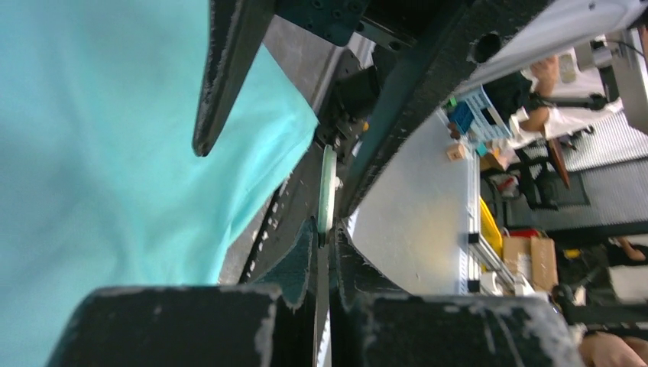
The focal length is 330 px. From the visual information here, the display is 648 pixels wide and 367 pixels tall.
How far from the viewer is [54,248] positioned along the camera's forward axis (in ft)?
0.665

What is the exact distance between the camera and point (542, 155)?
341.4 cm

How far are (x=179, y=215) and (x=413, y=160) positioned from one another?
1.535ft

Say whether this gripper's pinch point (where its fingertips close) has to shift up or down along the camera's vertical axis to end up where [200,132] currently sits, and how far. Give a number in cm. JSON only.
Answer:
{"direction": "up", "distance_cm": 3.7}

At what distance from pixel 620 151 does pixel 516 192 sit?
109.3 centimetres

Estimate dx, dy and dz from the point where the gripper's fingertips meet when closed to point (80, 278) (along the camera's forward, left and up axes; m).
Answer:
(0.055, 0.153, -0.040)

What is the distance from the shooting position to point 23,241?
195 millimetres

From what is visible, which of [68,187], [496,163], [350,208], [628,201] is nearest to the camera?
[350,208]

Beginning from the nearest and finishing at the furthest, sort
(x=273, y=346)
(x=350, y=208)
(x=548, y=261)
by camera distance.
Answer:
(x=273, y=346)
(x=350, y=208)
(x=548, y=261)

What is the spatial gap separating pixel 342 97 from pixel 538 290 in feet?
3.622

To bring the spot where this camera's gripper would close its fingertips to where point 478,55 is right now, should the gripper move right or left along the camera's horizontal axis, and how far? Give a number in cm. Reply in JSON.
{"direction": "right", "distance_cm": 5.0}

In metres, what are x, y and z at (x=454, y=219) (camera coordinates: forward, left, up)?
(0.719, -0.272, -0.077)

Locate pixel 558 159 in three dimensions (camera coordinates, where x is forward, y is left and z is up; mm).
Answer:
(2901, -2035, 222)

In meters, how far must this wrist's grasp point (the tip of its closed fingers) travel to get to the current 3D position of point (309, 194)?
0.245

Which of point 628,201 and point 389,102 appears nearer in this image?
point 389,102

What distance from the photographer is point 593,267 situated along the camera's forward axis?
3606 millimetres

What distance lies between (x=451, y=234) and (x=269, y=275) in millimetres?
668

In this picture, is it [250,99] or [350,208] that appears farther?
[250,99]

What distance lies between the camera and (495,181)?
371.9 centimetres

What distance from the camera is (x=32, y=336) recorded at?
7.13 inches

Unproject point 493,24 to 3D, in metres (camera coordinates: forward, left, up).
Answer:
(0.099, -0.050, 0.048)

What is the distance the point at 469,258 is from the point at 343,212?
2.250ft

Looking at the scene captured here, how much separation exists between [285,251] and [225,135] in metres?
0.132

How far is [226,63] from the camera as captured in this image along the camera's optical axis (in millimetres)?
110

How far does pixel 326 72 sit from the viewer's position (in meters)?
0.481

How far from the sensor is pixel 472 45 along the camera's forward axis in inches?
4.05
